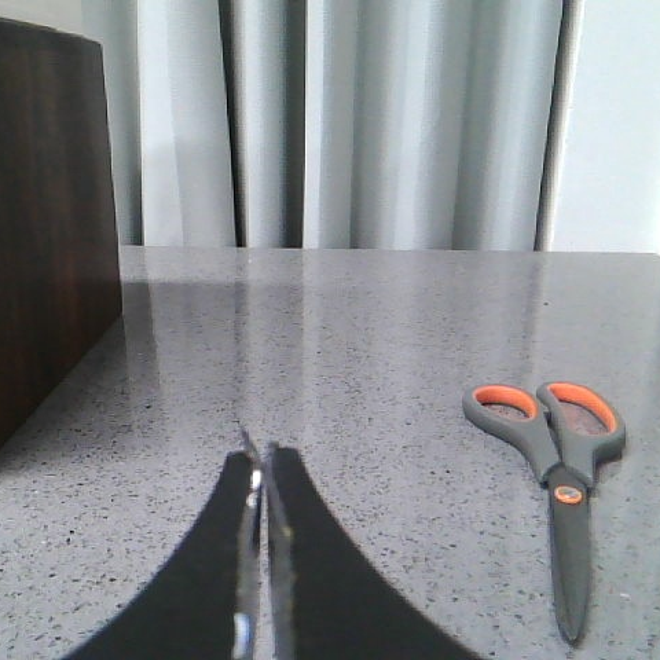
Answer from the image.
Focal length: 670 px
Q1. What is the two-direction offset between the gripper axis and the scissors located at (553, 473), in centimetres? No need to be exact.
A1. Right 13 cm; down 10 cm.

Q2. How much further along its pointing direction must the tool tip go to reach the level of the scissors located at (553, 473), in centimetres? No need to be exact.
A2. 16 cm.

